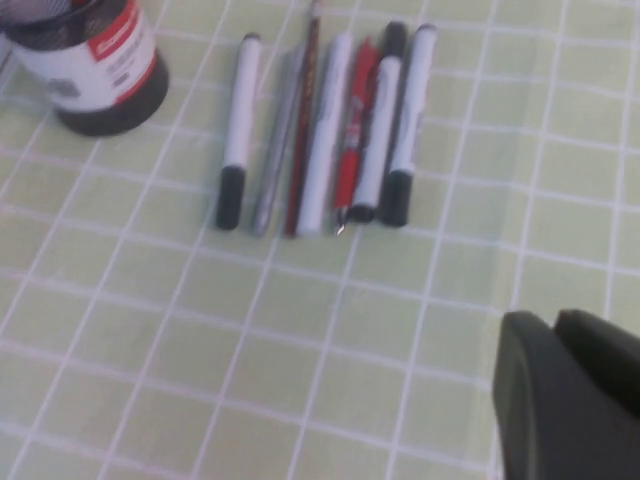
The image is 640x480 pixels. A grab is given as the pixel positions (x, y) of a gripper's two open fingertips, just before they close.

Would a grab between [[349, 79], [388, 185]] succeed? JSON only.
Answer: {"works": false, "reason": "too_narrow"}

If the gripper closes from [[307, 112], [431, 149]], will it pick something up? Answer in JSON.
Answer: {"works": true}

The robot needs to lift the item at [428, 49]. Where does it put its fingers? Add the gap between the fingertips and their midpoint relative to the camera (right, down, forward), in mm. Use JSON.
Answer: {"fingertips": [[302, 123], [437, 136]], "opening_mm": 88, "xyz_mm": [36, -76, 392]}

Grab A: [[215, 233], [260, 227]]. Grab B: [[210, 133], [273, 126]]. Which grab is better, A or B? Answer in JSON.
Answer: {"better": "B", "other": "off_balance"}

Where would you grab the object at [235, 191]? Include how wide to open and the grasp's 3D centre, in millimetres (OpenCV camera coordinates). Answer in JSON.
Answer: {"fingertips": [[214, 130], [269, 130]], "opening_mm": 37, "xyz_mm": [-47, -78, 403]}

